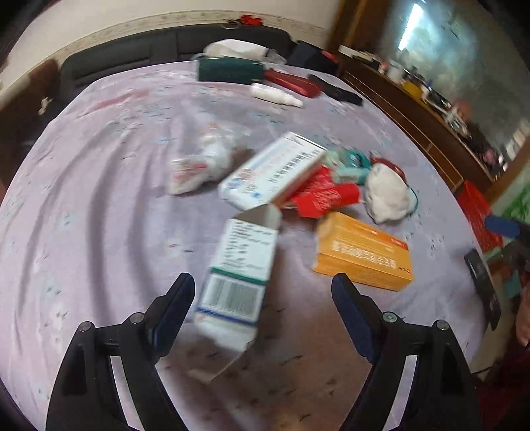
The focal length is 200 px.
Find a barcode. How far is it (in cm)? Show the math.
Pixel: (231, 295)
Edges: (206, 289), (259, 303)
Size in the image = sqrt((259 - 206)^2 + (303 - 289)^2) = 55 px
True size: about 3.0 cm
Depth = focal length * true size / size in the image = 200 * 3.0 / 55 = 10.9 cm
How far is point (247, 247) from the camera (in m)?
0.127
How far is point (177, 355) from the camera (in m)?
0.107
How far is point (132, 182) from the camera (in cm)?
18.0
